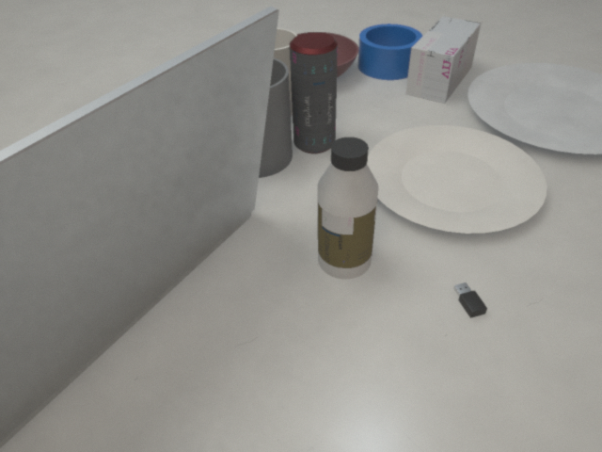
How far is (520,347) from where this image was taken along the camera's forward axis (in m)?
0.410

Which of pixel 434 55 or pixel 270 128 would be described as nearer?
pixel 270 128

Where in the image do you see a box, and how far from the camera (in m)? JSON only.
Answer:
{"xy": [442, 58], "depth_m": 0.659}

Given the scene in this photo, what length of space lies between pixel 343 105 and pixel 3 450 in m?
0.549

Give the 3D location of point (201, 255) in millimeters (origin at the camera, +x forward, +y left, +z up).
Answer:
(480, 96, -29)

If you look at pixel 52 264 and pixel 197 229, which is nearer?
pixel 52 264

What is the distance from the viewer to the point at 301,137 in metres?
0.603

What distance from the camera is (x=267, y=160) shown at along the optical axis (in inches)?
22.52

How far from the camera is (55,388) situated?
38.2 centimetres

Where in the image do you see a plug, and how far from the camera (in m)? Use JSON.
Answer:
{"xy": [470, 300], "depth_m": 0.435}

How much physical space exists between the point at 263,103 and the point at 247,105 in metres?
0.025

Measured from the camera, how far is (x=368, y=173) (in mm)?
408

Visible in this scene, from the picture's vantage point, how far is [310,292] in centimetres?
45.8

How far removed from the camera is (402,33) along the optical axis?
2.565 ft

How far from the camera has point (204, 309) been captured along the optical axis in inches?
17.62

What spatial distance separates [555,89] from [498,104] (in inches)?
4.09

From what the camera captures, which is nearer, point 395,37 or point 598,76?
point 598,76

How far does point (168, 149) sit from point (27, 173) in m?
0.106

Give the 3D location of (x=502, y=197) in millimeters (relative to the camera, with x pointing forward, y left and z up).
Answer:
(540, -219, 31)
